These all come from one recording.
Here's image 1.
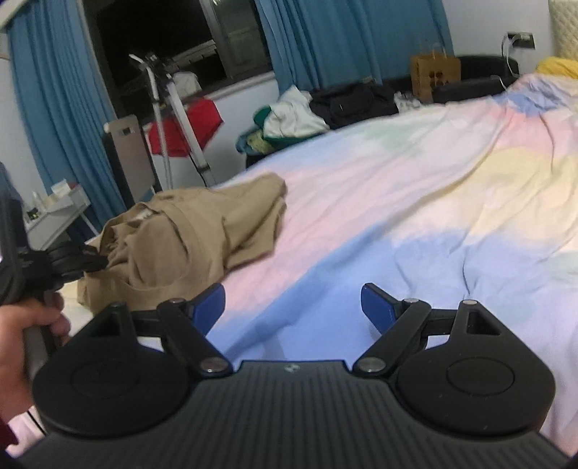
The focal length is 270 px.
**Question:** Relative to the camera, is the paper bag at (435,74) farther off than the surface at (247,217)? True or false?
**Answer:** true

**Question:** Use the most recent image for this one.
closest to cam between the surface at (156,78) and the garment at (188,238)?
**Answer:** the garment at (188,238)

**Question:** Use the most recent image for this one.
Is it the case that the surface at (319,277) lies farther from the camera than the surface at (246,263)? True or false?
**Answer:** false

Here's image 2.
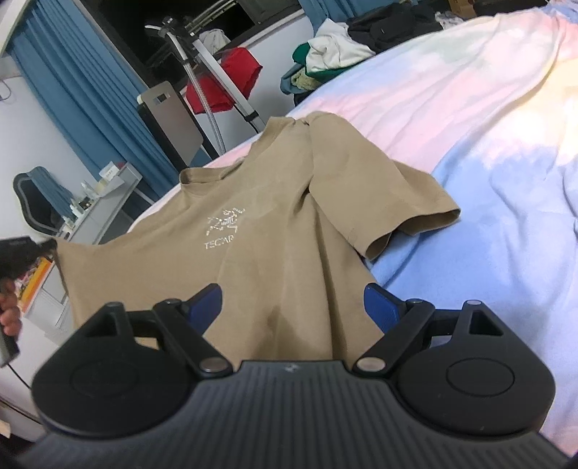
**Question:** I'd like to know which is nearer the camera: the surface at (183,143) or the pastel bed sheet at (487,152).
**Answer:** the pastel bed sheet at (487,152)

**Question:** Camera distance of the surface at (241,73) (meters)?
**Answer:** 1.072 meters

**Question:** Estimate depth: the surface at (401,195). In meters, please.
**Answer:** 0.179 meters

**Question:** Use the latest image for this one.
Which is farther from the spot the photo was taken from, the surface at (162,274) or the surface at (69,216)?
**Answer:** the surface at (69,216)

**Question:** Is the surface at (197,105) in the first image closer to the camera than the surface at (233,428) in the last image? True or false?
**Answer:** false

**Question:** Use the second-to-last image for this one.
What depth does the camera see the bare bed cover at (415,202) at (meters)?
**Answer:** 0.324 meters

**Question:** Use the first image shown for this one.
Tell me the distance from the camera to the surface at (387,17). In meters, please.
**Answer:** 1.251 meters

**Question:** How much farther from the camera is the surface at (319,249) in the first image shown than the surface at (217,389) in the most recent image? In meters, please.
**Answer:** 0.262 meters

